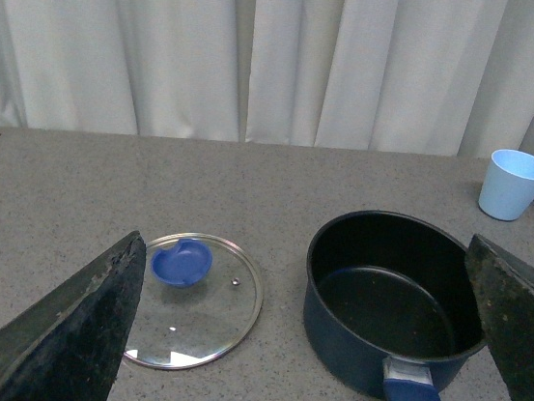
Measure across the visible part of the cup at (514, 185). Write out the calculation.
Actual span ≈ 10.4 cm
Opposite edges: (504, 220), (525, 152)
Apparent span = √((525 - 504)² + (220 - 152)²) = 71 px
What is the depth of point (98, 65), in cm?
62.7
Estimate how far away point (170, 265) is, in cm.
39.0
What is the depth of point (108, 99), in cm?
66.1
